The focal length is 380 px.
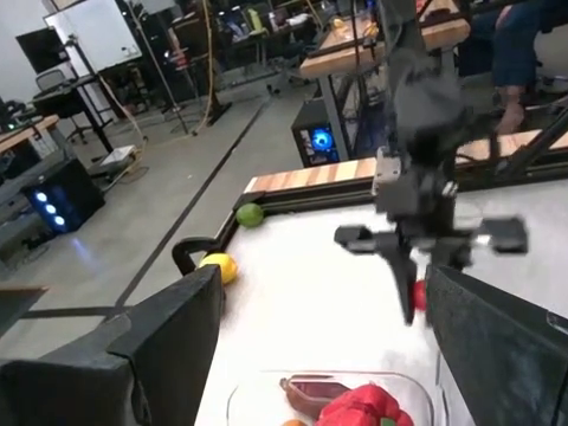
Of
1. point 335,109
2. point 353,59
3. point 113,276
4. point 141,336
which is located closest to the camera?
point 141,336

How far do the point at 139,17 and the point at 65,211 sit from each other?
2.644 m

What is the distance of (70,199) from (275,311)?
10.998ft

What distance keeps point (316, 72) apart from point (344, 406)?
182.1 cm

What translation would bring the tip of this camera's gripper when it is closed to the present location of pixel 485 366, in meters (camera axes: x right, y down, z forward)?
(0.030, 0.011, -0.032)

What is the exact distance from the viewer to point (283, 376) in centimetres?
34.2

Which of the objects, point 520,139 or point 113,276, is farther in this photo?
point 113,276

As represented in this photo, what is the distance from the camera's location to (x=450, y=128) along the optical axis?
0.321m

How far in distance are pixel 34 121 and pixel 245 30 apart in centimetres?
237.0

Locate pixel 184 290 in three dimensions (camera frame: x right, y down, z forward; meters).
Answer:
(-0.023, 0.018, 0.087)

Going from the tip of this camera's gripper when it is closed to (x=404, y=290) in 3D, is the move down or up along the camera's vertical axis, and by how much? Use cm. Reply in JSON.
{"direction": "down", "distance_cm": 5.5}

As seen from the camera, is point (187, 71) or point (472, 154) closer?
point (472, 154)

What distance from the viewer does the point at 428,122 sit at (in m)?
0.324

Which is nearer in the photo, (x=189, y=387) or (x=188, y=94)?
(x=189, y=387)

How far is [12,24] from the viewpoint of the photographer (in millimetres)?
4397

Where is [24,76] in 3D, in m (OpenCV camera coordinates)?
(-3.027, -1.591, 4.459)

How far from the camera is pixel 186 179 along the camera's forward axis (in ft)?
11.759

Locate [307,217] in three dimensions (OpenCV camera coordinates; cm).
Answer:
(4.4, 0.8, 73.8)

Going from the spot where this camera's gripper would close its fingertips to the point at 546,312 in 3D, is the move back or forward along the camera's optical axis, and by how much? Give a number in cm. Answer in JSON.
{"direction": "back", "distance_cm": 3.6}

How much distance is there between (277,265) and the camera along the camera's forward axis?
0.646 metres

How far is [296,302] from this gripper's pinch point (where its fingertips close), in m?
0.464

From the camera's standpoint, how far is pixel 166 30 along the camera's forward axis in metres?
4.606

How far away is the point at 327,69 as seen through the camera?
1.886m

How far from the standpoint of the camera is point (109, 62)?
4855 millimetres

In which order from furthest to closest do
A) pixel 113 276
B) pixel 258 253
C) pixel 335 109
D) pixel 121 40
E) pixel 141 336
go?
1. pixel 121 40
2. pixel 113 276
3. pixel 335 109
4. pixel 258 253
5. pixel 141 336

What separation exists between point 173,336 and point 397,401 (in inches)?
11.04

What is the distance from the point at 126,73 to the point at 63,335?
388.7 centimetres
